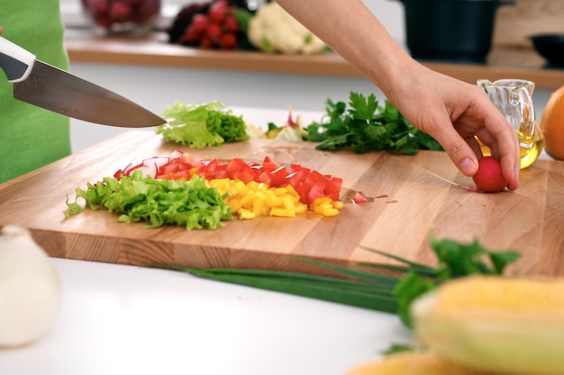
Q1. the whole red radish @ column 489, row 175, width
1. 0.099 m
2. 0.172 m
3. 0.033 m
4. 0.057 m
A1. 3. 0.033 m

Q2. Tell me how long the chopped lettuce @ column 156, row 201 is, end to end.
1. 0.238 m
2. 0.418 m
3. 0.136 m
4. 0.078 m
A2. 3. 0.136 m

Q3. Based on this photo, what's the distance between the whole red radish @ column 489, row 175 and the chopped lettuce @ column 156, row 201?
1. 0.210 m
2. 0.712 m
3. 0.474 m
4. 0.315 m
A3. 4. 0.315 m

